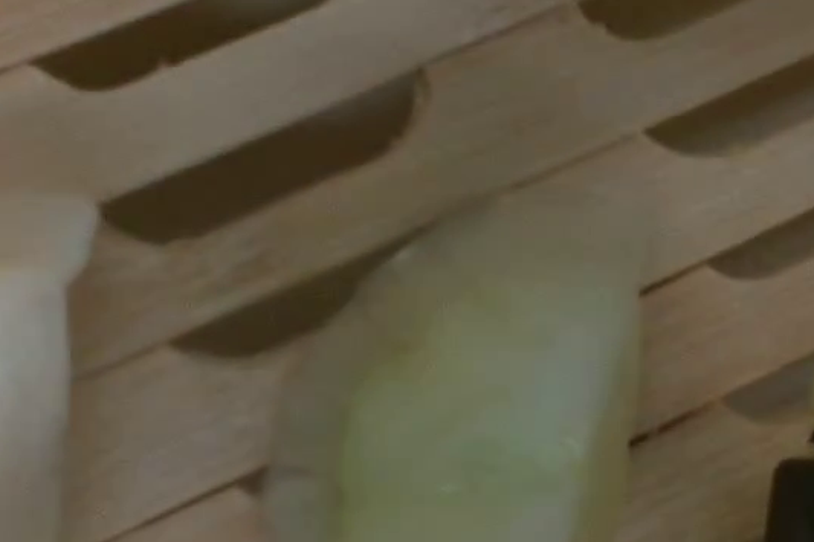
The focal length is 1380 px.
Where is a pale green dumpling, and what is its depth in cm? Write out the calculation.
Pixel: (446, 478)
Opposite edges: (274, 445), (622, 488)
Span in the image = sqrt((622 - 274)**2 + (488 - 445)**2) = 351 px
True span ~ 3.2 cm
Distance from the camera = focal length * true span / span in the image = 1380 * 3.2 / 351 = 12.6 cm
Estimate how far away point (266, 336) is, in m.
0.130
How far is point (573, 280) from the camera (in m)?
0.125
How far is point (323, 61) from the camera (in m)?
0.127
